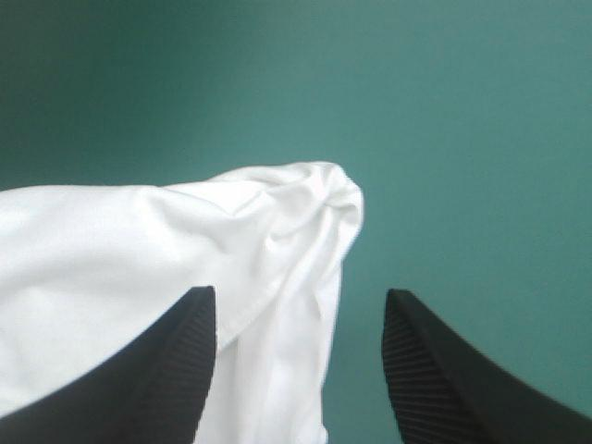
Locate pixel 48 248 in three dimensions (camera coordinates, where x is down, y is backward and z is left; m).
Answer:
(0.023, -0.224, 0.119)

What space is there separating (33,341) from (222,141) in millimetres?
135

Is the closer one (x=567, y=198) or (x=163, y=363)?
(x=163, y=363)

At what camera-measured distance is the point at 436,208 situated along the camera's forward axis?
25.1 centimetres

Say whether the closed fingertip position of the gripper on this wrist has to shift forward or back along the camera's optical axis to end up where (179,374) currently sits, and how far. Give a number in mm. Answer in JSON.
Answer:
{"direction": "back", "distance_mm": 32}

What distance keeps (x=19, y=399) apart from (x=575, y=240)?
0.294 meters

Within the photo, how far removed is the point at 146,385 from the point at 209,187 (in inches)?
6.78

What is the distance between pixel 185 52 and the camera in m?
0.261

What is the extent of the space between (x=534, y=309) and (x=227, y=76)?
210 mm

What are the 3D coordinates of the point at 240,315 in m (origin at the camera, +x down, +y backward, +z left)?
(0.058, -0.229, 0.027)

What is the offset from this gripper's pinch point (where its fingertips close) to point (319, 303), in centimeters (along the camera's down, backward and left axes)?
(2.1, -11.3, -1.1)

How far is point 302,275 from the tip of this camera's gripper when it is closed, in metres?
0.112

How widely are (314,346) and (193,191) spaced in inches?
3.97

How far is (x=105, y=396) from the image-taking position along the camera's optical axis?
0.232 feet

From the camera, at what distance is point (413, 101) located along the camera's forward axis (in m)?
0.260

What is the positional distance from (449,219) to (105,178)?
185mm

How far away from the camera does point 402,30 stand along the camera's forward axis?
0.267 meters

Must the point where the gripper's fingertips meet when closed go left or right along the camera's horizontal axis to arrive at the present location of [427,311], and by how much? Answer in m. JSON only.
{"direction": "right", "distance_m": 0.029}

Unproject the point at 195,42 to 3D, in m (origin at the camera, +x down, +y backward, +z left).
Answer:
(-0.091, -0.263, 0.057)

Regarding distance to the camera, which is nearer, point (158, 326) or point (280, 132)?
point (158, 326)

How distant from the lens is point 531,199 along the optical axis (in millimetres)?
255

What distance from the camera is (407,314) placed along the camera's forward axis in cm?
10.2

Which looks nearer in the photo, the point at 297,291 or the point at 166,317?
the point at 166,317

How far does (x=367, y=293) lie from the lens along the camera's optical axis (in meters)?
0.241

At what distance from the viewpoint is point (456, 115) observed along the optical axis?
260mm
